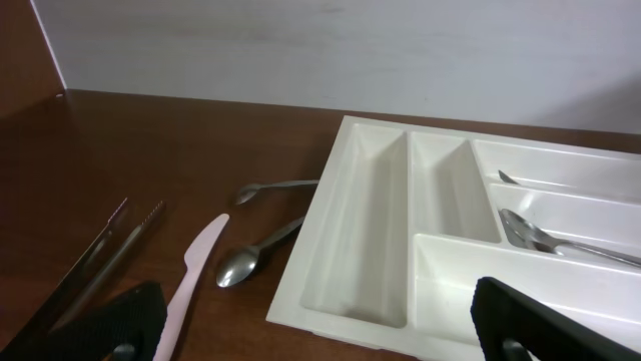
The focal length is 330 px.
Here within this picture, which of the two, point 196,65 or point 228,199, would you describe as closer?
point 228,199

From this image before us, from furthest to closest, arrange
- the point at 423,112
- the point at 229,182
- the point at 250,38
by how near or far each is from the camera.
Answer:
the point at 423,112
the point at 250,38
the point at 229,182

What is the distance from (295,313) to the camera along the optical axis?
0.212 meters

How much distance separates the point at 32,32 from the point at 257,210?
565mm

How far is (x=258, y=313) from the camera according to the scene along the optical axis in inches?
10.41

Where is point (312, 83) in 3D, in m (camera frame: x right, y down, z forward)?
(-0.016, -0.178, 0.595)

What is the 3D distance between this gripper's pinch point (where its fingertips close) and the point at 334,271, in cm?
21.5

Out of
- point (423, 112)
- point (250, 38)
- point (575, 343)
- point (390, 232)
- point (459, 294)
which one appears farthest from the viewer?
point (423, 112)

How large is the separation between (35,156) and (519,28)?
2.424ft

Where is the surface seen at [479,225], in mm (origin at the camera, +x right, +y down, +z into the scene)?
(162, 45, 333)

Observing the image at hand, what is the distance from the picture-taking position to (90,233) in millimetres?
329

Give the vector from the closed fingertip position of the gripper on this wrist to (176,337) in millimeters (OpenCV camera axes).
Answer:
(-109, 85, 149)

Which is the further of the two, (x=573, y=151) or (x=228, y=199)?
(x=573, y=151)

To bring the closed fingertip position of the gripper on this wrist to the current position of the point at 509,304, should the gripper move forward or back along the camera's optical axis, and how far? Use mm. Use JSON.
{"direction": "back", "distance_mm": 17}

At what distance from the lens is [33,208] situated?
35.6 cm

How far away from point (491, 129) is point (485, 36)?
0.513 feet

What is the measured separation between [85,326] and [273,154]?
41.1 centimetres

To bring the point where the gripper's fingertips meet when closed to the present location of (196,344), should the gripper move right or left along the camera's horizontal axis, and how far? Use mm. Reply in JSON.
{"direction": "left", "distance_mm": 93}

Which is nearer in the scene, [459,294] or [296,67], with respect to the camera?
[459,294]

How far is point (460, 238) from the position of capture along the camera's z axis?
0.277 metres

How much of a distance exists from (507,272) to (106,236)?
0.383m

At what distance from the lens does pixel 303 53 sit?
0.565 meters

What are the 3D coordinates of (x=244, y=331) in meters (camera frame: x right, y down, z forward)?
(-0.060, 0.117, 0.252)

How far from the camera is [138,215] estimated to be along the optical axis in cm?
35.4

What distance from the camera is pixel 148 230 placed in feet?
1.103

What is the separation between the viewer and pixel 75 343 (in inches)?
2.45

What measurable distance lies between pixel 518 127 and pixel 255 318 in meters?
0.562
